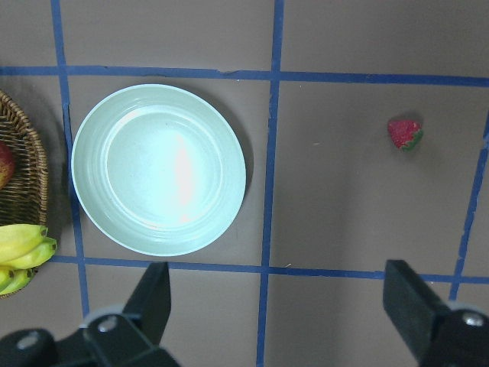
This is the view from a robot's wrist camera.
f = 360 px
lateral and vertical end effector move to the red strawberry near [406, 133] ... 14.5 centimetres right / 4.4 centimetres up
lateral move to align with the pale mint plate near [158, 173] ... 12.5 centimetres left
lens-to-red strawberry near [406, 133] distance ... 37.0 centimetres
